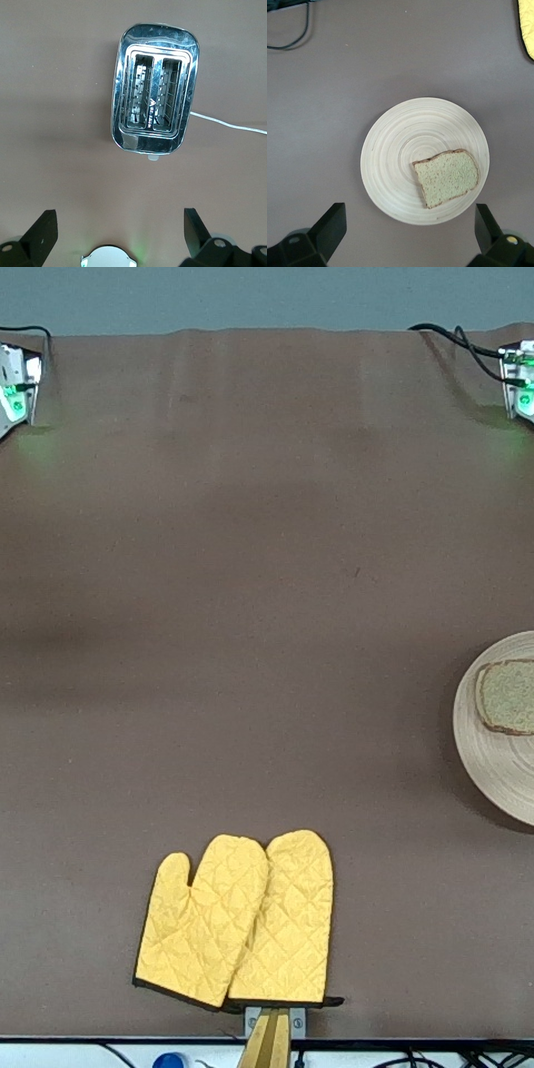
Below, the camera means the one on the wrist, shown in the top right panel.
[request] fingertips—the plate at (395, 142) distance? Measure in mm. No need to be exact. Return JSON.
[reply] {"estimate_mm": 363}
